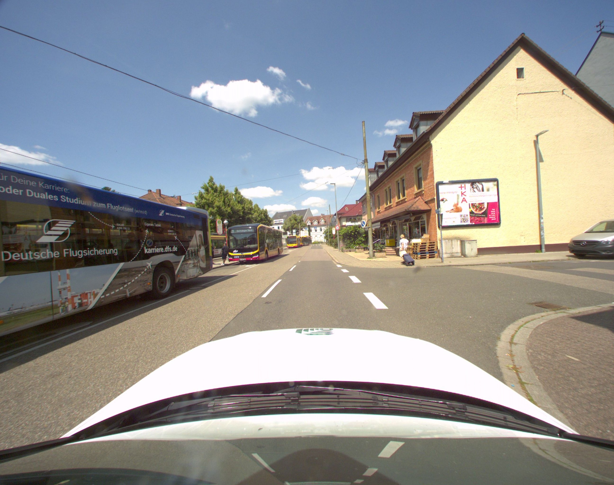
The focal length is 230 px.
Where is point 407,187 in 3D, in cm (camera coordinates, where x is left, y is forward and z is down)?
(-766, 1822, -420)

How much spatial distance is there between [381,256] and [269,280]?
10.4m

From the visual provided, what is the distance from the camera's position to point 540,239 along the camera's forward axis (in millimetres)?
14113

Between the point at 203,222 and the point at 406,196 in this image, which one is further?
the point at 406,196

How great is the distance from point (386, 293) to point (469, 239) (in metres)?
10.9

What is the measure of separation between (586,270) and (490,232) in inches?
246

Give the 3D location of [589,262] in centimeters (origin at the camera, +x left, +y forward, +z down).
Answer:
(-1165, 962, 90)

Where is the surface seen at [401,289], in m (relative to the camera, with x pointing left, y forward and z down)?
(-2.64, 6.72, 1.38)

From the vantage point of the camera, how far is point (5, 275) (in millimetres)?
3462

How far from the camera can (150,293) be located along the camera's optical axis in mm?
6614

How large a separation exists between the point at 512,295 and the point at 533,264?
22.8ft

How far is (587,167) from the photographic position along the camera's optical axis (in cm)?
1412

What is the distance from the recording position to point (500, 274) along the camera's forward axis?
8.06m

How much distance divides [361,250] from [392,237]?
4.72 m

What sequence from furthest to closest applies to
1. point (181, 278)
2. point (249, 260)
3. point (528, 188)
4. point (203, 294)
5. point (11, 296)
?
point (249, 260)
point (528, 188)
point (181, 278)
point (203, 294)
point (11, 296)

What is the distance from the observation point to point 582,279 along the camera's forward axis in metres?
6.81

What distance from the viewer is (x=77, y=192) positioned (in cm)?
463

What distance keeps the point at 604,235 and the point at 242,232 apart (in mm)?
20539

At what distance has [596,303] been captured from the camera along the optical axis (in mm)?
4737

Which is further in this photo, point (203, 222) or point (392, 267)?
point (392, 267)

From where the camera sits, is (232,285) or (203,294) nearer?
(203,294)

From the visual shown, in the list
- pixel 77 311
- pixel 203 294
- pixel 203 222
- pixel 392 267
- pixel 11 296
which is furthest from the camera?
pixel 392 267

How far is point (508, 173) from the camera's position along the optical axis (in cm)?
1410
